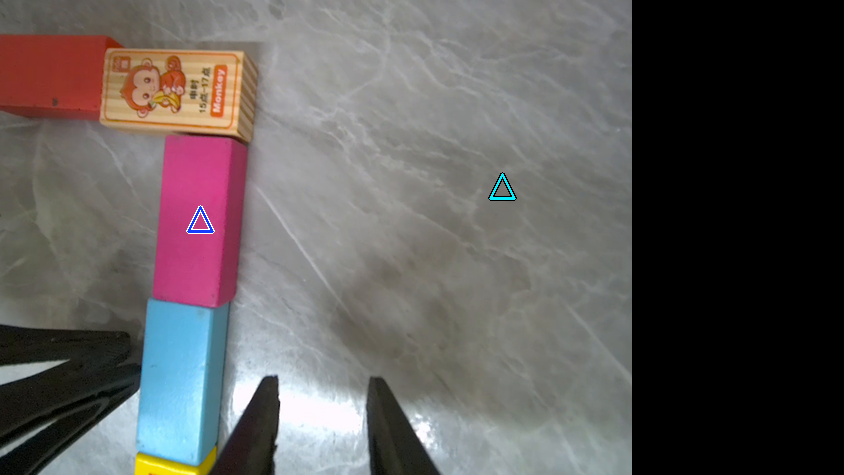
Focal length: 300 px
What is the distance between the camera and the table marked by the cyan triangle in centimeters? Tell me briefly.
Depth: 11.3cm.
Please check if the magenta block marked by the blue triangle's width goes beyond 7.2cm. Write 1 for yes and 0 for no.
0
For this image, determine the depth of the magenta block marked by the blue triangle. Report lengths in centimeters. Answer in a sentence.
The magenta block marked by the blue triangle sits about 11.7cm away.
